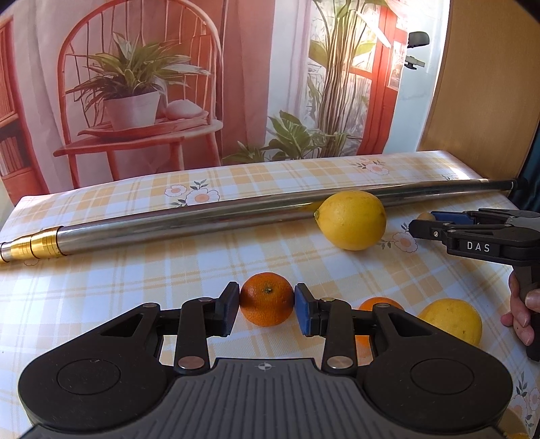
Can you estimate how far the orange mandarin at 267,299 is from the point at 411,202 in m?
roughly 0.249 m

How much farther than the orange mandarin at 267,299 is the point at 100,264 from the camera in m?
roughly 0.058 m

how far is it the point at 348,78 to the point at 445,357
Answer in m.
roughly 0.671 m

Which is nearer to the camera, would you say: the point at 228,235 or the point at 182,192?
the point at 228,235

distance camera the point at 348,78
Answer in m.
roughly 0.546 m

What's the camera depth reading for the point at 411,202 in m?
roughly 0.286 m

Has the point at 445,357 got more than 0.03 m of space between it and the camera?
yep

